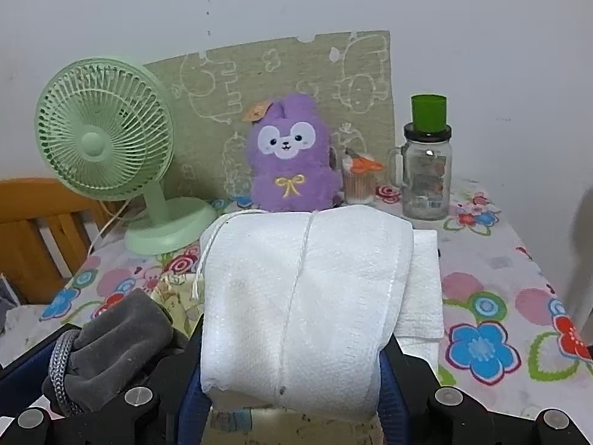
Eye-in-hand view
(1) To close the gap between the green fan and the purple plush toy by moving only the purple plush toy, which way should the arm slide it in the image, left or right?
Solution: left
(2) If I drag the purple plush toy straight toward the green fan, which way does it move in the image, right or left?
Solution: left
